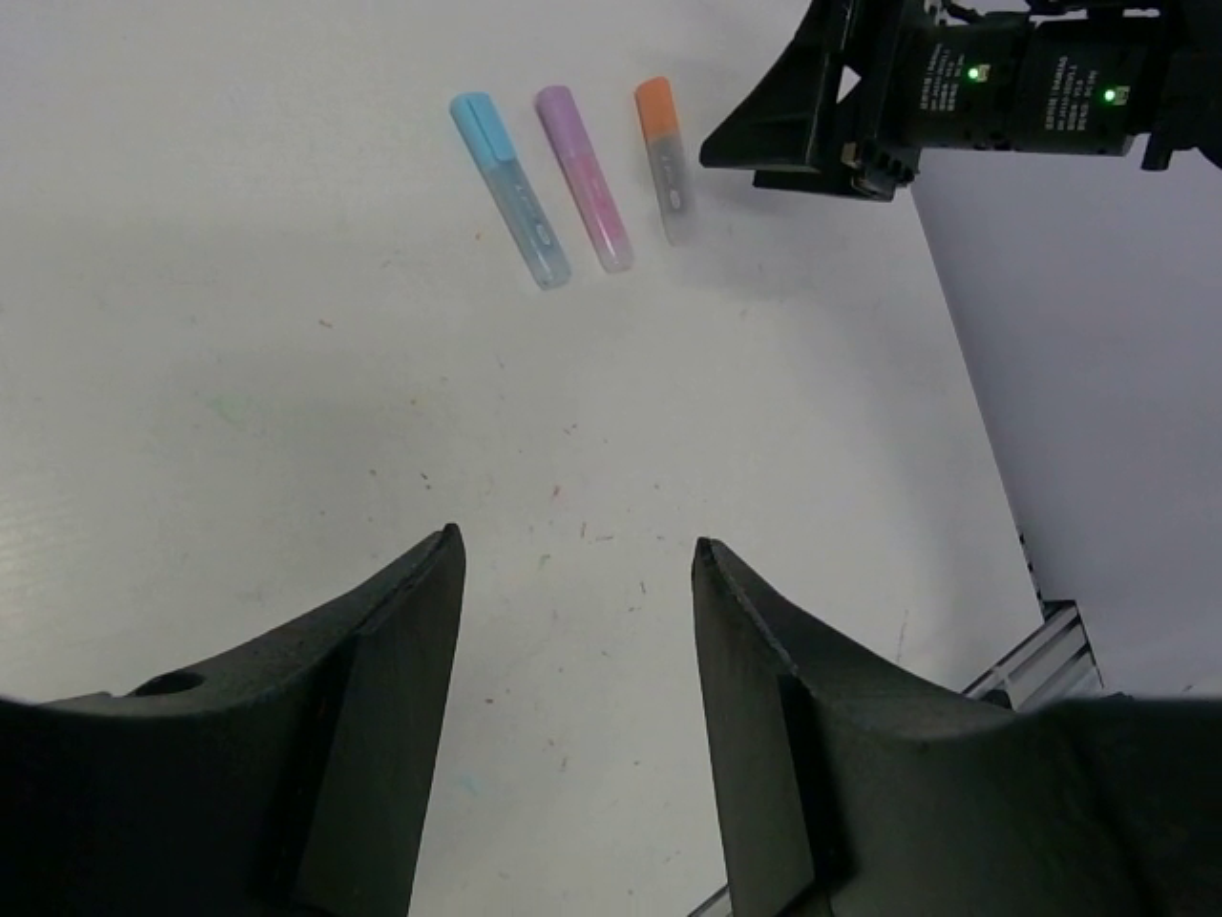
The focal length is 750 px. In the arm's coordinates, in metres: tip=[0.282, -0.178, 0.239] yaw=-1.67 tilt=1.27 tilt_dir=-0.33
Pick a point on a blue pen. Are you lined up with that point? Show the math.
Blue pen: pixel (472, 109)
Where the gripper would land if lowered vertically: (289, 629)
Gap right in the picture ≈ 0.053 m
Gap up in the picture ≈ 0.290 m
Picture right, in the arm's axes = (cos(yaw), sin(yaw)) = (cos(-1.67), sin(-1.67)) = (-0.099, -0.995)
Picture up, in the arm's axes = (-sin(yaw), cos(yaw)) = (0.995, -0.099)
Move = gap right × picture right + gap up × picture up = 0.053 × (-0.099, -0.995) + 0.290 × (0.995, -0.099) = (0.283, -0.081) m
Goal = tip + move = (0.282, -0.178) + (0.283, -0.081) = (0.565, -0.259) m
Length of the move = √(0.283² + (-0.081)²) = 0.294 m
Lined up (within 0.02 m)? 0.294 ≥ 0.02, so no
